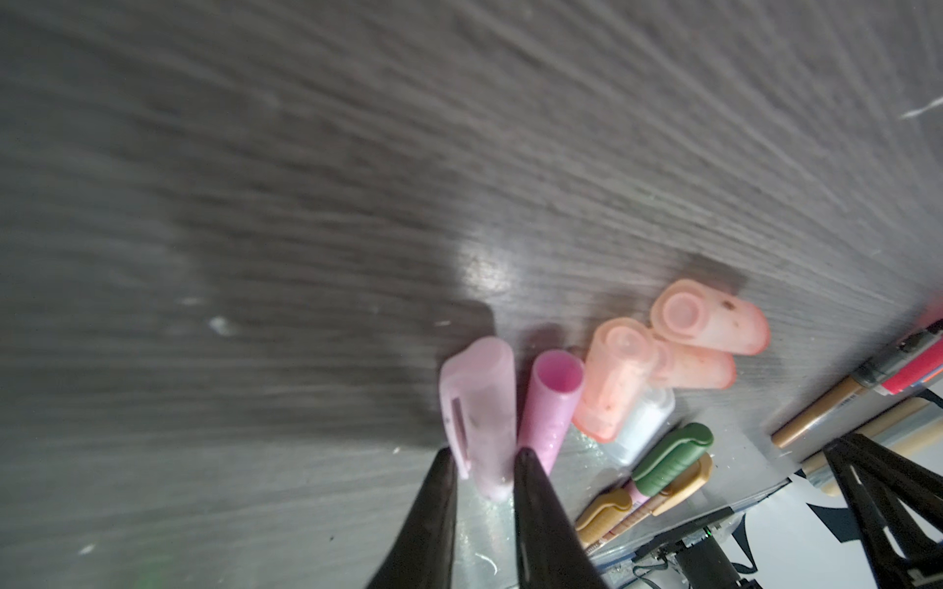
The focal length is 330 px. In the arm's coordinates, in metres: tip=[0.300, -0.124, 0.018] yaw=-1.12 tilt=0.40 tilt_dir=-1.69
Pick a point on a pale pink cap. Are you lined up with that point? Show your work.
Pale pink cap: at (620, 359)
Going straight down, the gripper lands at: (480, 471)
Gap right in the picture ~ 0.035 m
Gap up in the picture ~ 0.035 m
Picture right, in the arm's axes = (cos(yaw), sin(yaw)) = (cos(-1.12), sin(-1.12)) = (0.436, -0.900)
Picture up, in the arm's axes = (-sin(yaw), cos(yaw)) = (0.900, 0.436)
Move = gap right * picture right + gap up * picture up = 0.035 * (0.436, -0.900) + 0.035 * (0.900, 0.436) = (0.047, -0.016) m
Goal = tip + move = (0.300, -0.124) + (0.047, -0.016) = (0.347, -0.140) m
Distance to move = sqrt(0.047**2 + (-0.016)**2) = 0.050 m
Lined up (within 0.02 m)? 0.050 >= 0.02, so no
